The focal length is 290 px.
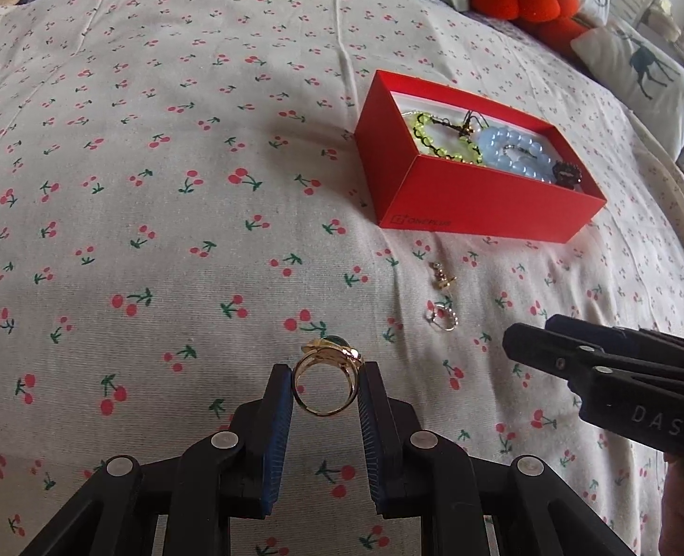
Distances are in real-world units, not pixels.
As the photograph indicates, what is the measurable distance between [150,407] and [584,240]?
34.2 centimetres

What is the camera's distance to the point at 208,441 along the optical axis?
0.245 ft

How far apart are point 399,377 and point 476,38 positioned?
49.6cm

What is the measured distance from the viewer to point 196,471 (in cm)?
6.4

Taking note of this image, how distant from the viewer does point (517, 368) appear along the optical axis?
178mm

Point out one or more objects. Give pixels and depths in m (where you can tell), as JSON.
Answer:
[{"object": "green stone", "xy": [327, 387], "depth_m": 0.147}, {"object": "deer-print pillow", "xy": [645, 78]}]

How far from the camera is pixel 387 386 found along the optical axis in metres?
0.153

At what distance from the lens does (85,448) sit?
101 mm

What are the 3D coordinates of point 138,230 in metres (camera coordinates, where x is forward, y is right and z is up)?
(0.155, -0.103, 0.024)

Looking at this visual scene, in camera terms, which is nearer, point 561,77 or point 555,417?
point 555,417

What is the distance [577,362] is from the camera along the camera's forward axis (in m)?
0.120

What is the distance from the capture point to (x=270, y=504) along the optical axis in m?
0.066

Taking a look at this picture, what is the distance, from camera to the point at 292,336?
155 mm

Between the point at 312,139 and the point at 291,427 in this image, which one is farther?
the point at 312,139

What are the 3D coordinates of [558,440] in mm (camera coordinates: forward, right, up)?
(154, 123, -91)

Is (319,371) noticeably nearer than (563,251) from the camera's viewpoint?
Yes

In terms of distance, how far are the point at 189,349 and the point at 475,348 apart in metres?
0.145

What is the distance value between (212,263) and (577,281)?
0.259m
